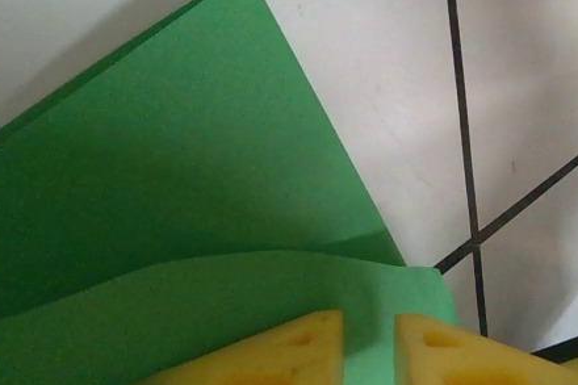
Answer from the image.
### Check: the green paper near (25, 376) lies to the left of the end effector?
yes

